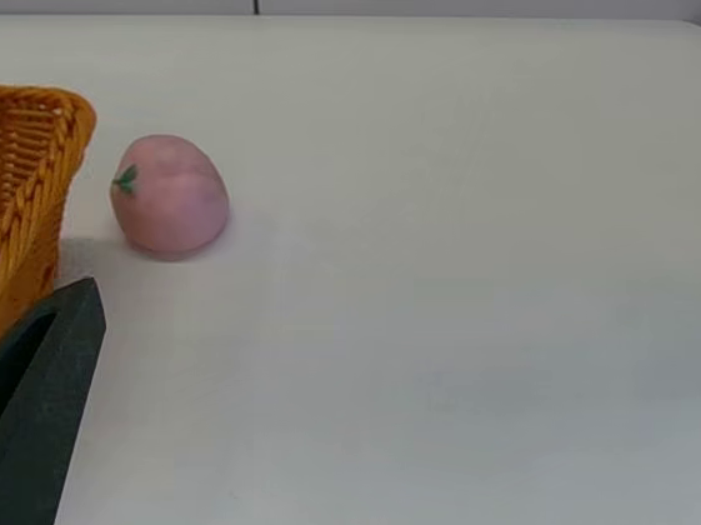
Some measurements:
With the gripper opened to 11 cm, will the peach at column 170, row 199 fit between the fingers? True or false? true
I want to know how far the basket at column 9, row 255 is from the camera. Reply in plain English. It's roughly 31.5 cm from the lens.
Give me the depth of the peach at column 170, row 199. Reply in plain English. Its depth is about 40.2 cm.
